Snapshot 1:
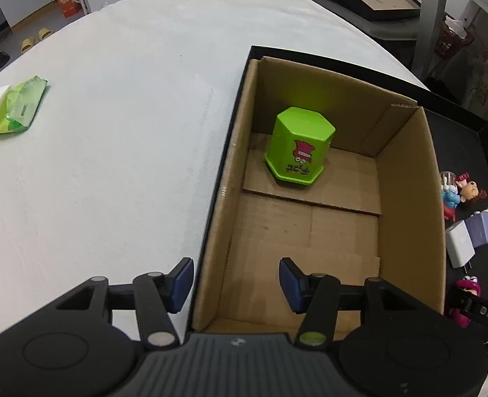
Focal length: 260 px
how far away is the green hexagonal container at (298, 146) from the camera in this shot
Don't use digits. Nineteen centimetres.
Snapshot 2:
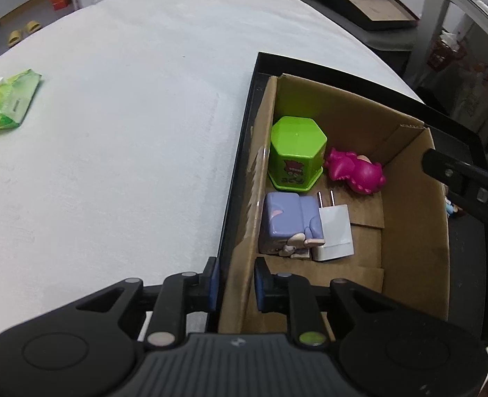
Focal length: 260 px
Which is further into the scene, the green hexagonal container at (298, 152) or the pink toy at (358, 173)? The pink toy.
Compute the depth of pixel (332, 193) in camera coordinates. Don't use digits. Twenty-three centimetres.
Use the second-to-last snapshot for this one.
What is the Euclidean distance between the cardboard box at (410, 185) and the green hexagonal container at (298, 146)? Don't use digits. Ten centimetres.
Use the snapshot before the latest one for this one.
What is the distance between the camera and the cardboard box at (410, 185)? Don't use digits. Eighteen centimetres.
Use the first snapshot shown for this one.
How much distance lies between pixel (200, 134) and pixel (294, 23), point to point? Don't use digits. Twenty-eight centimetres.
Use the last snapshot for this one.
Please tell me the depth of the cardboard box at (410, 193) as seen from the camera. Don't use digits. Nineteen centimetres.
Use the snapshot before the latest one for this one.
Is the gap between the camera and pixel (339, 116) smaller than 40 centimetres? Yep.
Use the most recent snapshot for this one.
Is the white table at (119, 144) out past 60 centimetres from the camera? Nope.
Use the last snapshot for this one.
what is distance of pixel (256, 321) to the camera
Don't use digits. Seventeen centimetres.
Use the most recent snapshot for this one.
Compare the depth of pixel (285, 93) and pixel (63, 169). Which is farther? Pixel (63, 169).
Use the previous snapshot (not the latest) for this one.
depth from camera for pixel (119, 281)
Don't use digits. Twenty centimetres.
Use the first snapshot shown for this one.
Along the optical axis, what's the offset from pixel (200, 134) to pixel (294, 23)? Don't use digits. Ten centimetres.
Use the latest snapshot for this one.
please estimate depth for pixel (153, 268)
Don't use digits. Twenty centimetres.
